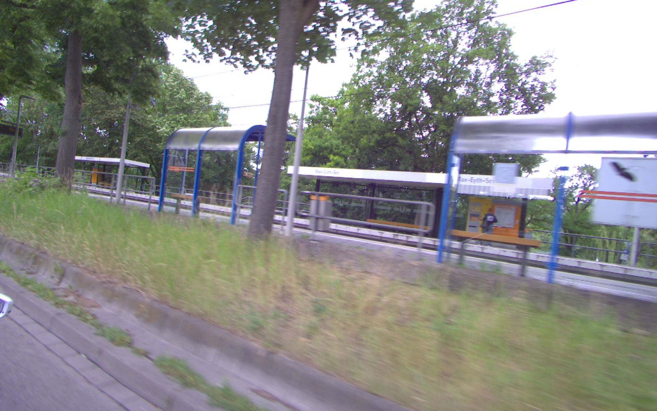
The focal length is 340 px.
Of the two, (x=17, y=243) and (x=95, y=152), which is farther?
(x=95, y=152)

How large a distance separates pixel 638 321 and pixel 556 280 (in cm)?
96

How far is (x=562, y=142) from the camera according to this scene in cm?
455

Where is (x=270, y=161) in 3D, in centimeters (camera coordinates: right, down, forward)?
(-96, -82, 541)

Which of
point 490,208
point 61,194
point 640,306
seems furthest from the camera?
point 490,208

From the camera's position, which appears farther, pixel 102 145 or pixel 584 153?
pixel 102 145

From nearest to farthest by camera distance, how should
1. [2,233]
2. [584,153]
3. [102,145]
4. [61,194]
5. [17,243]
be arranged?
[584,153] < [17,243] < [2,233] < [61,194] < [102,145]

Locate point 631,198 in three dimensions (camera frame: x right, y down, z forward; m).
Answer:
(3.77, -0.20, 4.23)

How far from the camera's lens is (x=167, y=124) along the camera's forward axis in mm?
32458

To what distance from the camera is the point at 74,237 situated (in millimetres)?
4775

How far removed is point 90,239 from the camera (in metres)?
4.40

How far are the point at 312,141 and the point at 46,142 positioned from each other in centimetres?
3858

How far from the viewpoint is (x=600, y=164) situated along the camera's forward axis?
4.40 metres

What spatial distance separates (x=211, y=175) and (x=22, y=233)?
29709 millimetres

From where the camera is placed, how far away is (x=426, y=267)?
16.8 feet

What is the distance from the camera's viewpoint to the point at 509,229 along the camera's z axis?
14.2 m

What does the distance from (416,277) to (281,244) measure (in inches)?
90.5

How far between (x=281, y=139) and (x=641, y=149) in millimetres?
4796

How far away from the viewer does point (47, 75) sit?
10.3 m

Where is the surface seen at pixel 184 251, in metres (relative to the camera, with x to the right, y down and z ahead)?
(-1.90, 0.46, 4.41)

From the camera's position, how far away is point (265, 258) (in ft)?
15.4

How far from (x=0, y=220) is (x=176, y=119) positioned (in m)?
30.8

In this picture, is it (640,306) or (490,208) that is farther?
(490,208)
